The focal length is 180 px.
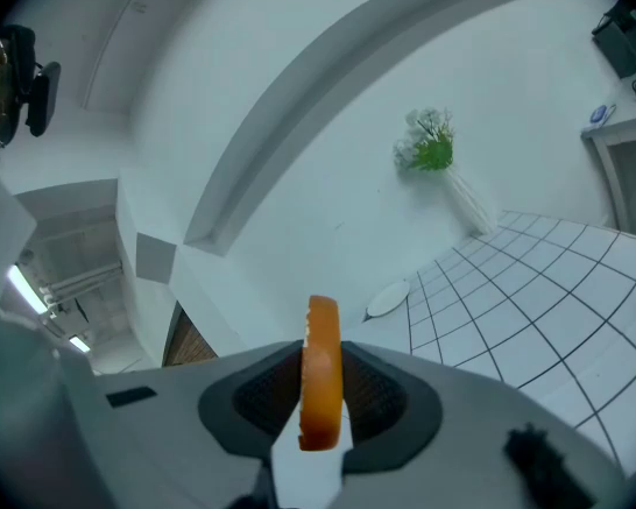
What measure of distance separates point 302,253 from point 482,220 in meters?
0.601

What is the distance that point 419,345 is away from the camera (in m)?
0.266

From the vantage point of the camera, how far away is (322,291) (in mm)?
691

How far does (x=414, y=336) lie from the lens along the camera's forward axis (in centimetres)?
29.7

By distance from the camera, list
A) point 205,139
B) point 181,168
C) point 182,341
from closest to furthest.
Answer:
point 205,139 → point 181,168 → point 182,341

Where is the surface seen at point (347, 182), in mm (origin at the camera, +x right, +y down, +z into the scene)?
(97, -237, 545)

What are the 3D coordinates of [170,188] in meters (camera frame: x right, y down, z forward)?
(-0.726, -0.322, 0.689)

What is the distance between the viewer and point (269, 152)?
2.030ft

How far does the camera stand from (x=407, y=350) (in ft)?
0.915

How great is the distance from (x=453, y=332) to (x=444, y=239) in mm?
344

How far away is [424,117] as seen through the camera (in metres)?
0.293

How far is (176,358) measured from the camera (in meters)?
1.957

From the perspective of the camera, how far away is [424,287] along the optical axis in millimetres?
414

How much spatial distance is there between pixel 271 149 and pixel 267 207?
232mm

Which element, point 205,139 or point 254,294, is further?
point 254,294

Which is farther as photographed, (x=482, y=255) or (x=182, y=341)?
(x=182, y=341)

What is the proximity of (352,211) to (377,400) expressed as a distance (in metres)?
0.547

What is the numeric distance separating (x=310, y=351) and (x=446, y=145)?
51.4 cm

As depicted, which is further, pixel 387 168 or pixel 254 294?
pixel 254 294

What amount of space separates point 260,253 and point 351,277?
411mm

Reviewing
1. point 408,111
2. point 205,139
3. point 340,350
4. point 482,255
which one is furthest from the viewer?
point 205,139

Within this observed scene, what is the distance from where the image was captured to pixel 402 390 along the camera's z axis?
5.3 centimetres

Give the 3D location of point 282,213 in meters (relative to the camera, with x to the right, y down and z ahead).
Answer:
(-0.139, -0.159, 0.668)
